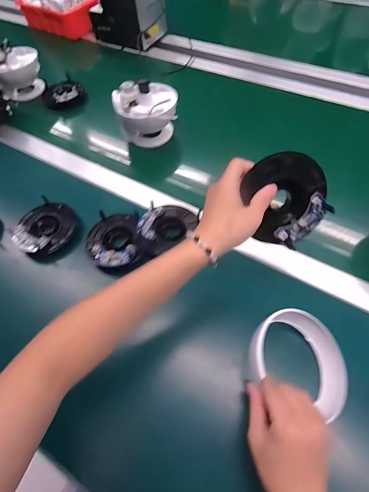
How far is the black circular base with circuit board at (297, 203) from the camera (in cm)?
32.1
